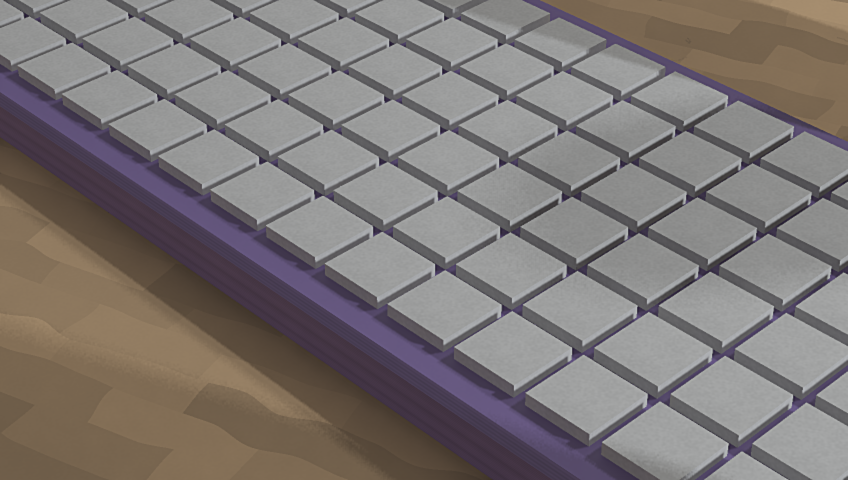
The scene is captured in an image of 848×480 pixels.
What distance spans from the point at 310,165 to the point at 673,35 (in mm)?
128

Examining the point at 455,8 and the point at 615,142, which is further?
the point at 455,8

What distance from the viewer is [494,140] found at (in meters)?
0.403

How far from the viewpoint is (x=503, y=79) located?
16.73 inches

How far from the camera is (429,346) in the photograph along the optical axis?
348 millimetres

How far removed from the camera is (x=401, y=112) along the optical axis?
16.27 inches

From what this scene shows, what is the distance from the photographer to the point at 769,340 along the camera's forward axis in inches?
13.51

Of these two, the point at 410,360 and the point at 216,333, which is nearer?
the point at 410,360

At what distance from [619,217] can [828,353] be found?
0.060 m

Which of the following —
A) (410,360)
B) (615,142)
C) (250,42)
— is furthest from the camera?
(250,42)

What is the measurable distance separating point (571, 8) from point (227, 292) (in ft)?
0.508

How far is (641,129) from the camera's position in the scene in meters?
0.406

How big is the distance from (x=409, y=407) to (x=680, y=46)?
0.546ft

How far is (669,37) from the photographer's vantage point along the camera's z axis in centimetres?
47.5

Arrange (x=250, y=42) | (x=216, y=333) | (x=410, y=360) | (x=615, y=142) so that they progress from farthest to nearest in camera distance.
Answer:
(x=250, y=42), (x=615, y=142), (x=216, y=333), (x=410, y=360)

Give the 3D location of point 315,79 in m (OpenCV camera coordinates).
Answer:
(-0.026, -0.039, 0.429)

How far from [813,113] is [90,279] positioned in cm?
18.2

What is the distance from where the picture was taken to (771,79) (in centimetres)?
45.7

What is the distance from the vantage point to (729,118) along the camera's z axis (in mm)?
409

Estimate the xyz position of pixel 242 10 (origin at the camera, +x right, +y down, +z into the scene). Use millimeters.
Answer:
(-46, -59, 456)

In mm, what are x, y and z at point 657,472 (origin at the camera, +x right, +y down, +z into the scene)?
(41, 41, 314)

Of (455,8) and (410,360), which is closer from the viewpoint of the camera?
(410,360)

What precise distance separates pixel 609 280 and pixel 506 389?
39 mm
